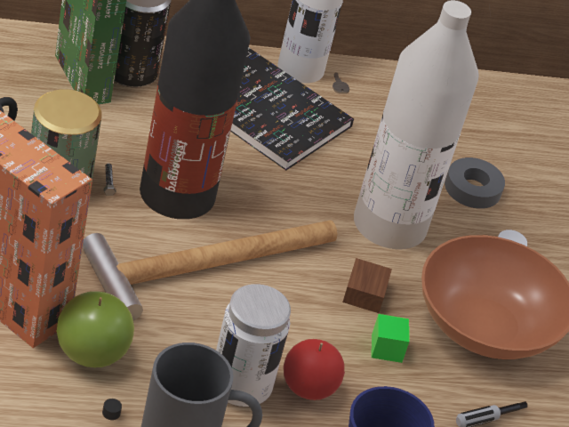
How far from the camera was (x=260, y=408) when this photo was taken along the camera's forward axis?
171.2cm

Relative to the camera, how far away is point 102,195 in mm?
1996

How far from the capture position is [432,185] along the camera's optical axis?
1.963 m

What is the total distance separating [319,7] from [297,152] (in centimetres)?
18.3

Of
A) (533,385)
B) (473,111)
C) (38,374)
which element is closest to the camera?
(38,374)

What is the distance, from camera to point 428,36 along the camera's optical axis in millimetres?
1865

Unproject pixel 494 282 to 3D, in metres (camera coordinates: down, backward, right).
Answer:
(0.078, -1.994, 0.237)

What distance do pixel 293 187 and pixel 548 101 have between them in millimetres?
408

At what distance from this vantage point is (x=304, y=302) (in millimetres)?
1932

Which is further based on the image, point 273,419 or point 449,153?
point 449,153

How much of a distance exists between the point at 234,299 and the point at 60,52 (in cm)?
53.5

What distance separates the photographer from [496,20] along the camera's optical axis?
2.424m

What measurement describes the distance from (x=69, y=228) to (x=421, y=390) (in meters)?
0.420

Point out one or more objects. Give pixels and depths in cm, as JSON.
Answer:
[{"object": "bolt", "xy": [109, 186], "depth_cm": 199.1}, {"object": "jar", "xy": [254, 338], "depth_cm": 173.4}]

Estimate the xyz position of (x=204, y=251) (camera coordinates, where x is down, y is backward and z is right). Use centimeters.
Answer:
(4.1, -192.4, -8.8)

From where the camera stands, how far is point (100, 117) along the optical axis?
192.7 centimetres

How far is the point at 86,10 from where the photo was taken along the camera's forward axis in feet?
6.668

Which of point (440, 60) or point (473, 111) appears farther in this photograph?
point (473, 111)
